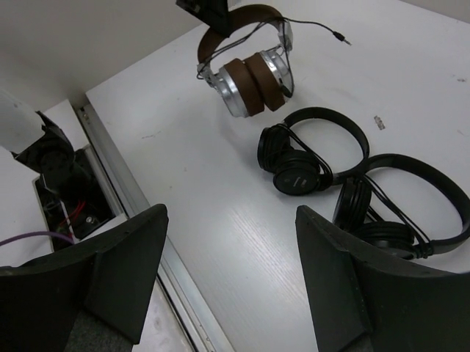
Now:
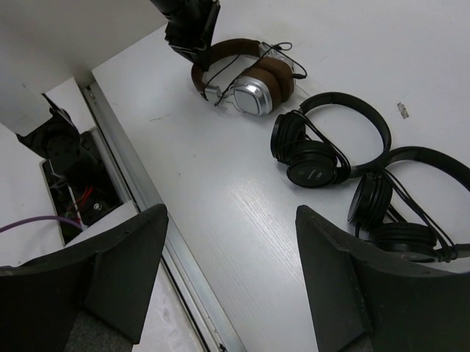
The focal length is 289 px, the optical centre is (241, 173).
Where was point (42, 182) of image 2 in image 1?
[34, 199]
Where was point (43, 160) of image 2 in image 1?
[37, 176]
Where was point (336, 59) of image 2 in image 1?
[317, 78]
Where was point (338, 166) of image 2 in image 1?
[321, 173]
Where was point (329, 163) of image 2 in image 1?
[312, 170]
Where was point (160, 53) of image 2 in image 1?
[152, 75]
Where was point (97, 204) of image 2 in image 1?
[89, 218]
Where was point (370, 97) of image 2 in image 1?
[349, 112]
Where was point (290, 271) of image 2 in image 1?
[279, 275]
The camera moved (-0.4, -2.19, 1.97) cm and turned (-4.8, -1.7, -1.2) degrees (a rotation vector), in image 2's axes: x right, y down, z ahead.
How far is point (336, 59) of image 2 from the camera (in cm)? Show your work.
In image 1: (317, 78)
Lens distortion: small
Without the rotation = (317, 78) rotated by (4.8, 1.7, 1.2) degrees = (331, 51)
Shift in y = 51 - 59 = -8 px, too small to triangulate
Depth by eye ≈ 51.9 cm
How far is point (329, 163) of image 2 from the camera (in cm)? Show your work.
In image 1: (312, 170)
Lens distortion: small
Without the rotation = (312, 170) rotated by (4.8, 1.7, 1.2) degrees = (322, 147)
Shift in y = 147 - 163 = -16 px
Pixels from centre = 147 - 173 = -26 px
Depth = (focal length · move down - pixels from centre · move ahead) / shift = (289 · (-2.19) - (-26) · 1.97) / (-16) = (-632.91 - (-51.22)) / (-16) = -581.69 / (-16) = 36.4 cm
